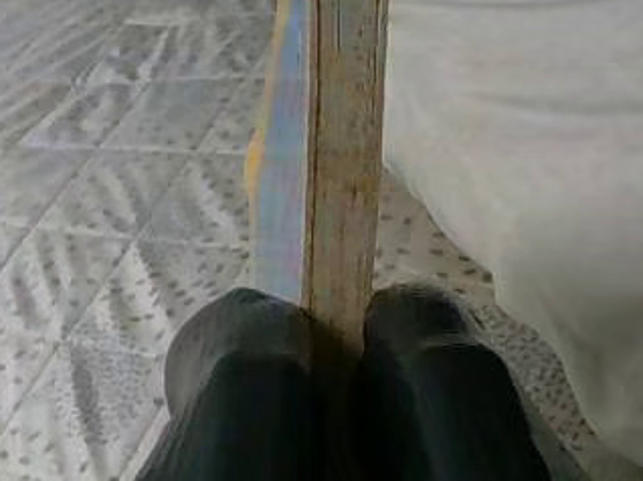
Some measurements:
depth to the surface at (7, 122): 780 mm
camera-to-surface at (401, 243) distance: 559 mm
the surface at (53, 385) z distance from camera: 543 mm
